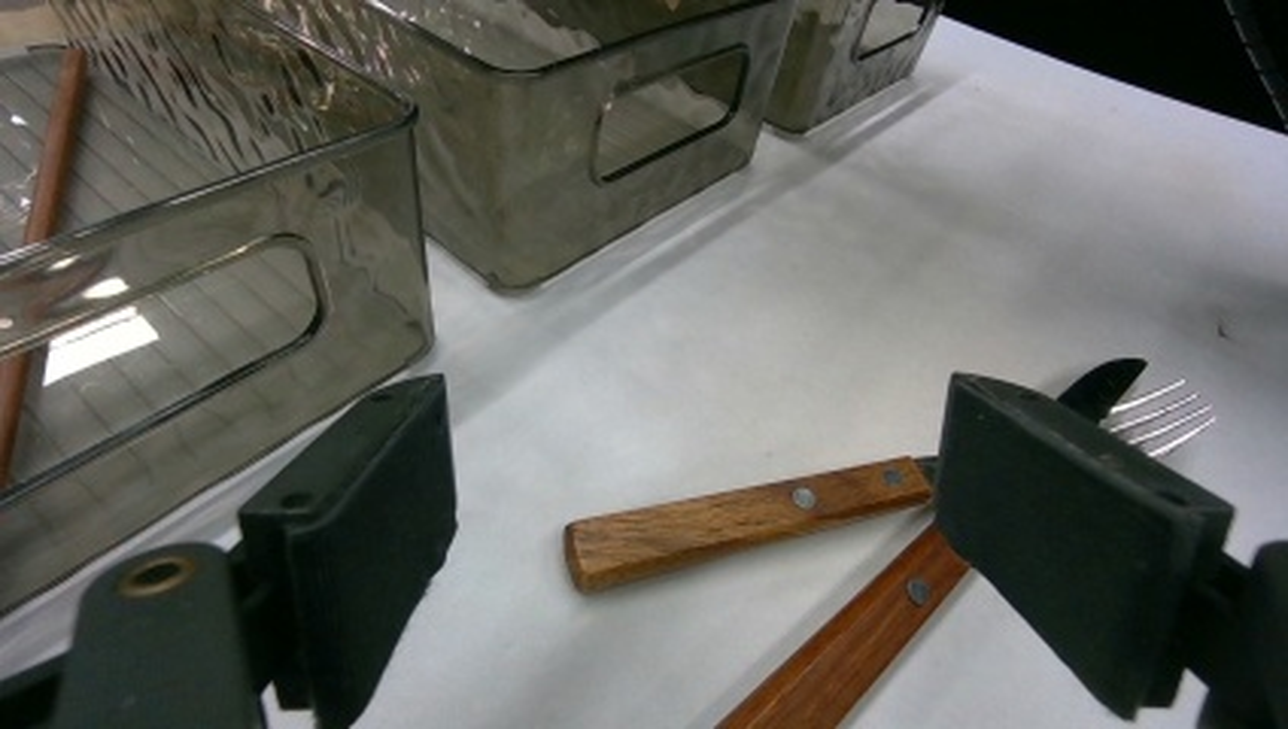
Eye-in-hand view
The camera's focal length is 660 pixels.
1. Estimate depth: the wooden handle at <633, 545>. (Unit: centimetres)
roughly 15.7 cm
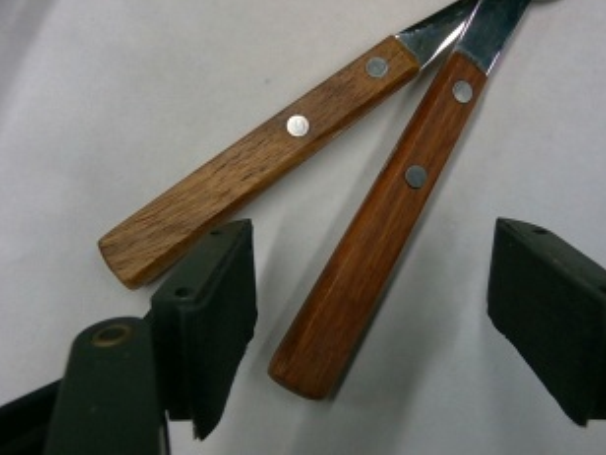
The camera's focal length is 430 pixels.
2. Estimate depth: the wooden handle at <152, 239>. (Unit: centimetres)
roughly 11.0 cm
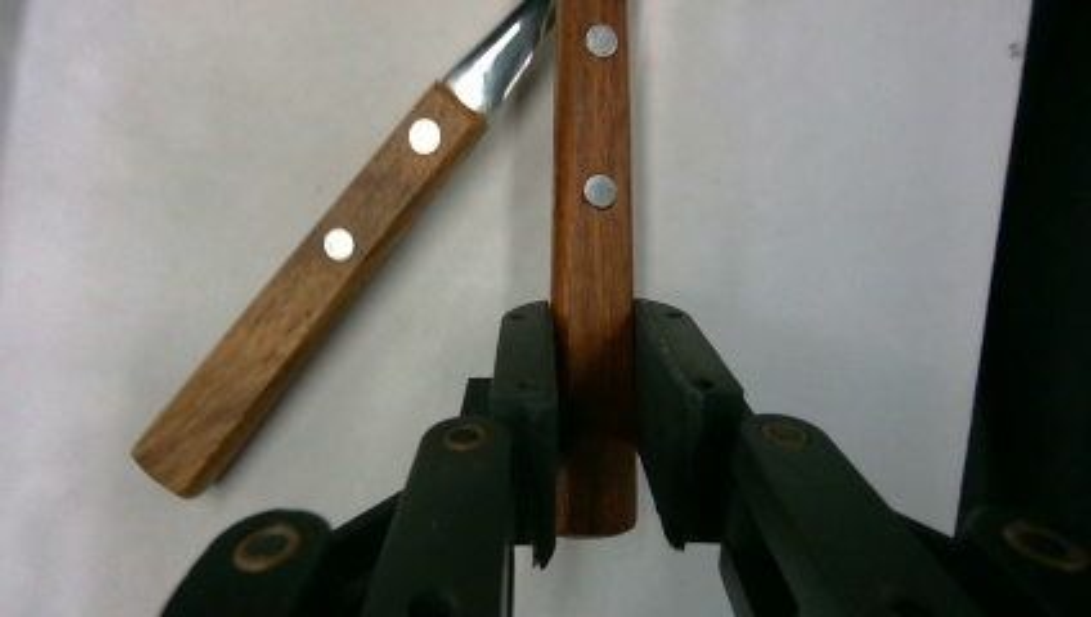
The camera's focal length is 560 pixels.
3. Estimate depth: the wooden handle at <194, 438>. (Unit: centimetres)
roughly 10.9 cm
